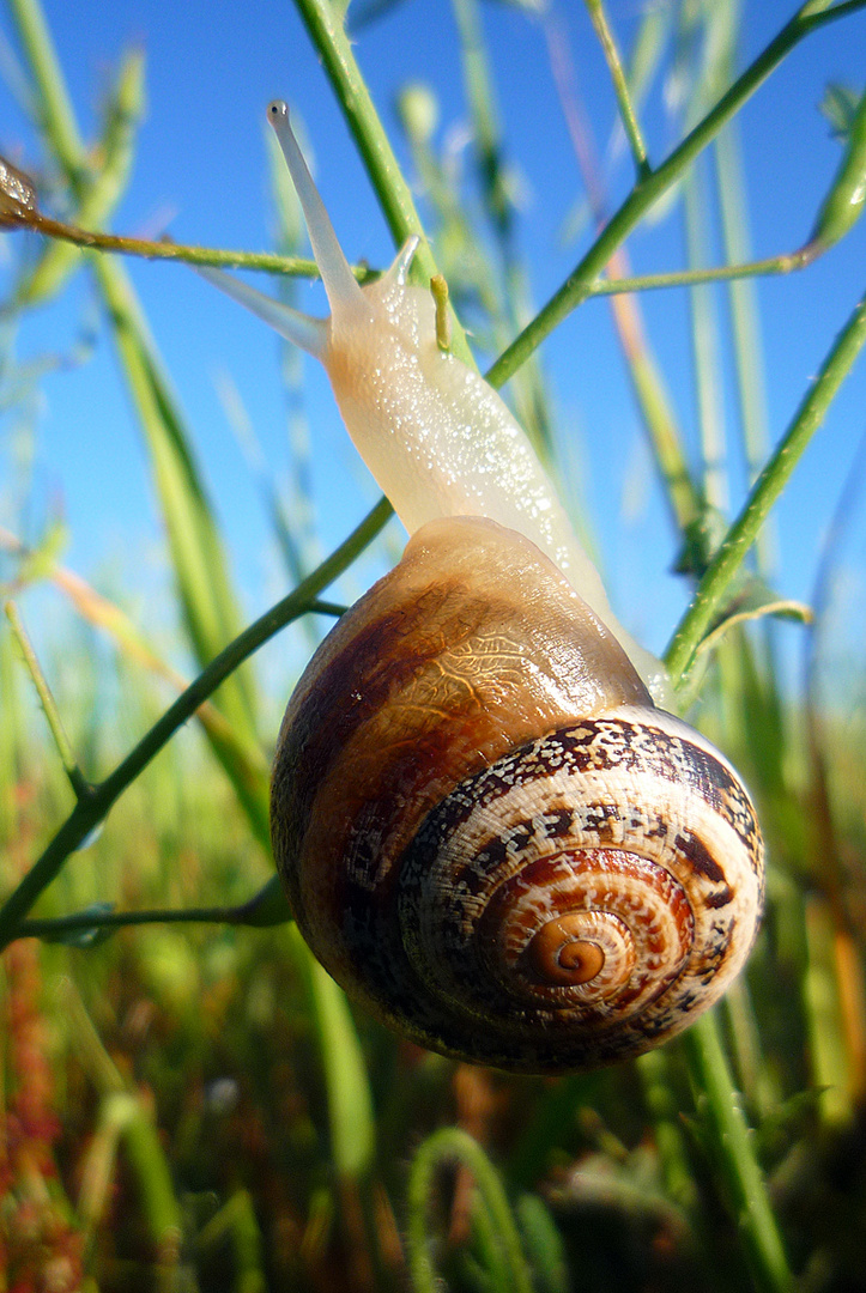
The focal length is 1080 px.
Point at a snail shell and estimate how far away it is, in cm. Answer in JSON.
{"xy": [509, 817], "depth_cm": 5.5}
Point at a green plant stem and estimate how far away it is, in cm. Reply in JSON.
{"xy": [708, 274], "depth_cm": 5.5}
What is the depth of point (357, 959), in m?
0.056
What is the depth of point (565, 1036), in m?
0.057
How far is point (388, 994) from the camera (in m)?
0.057
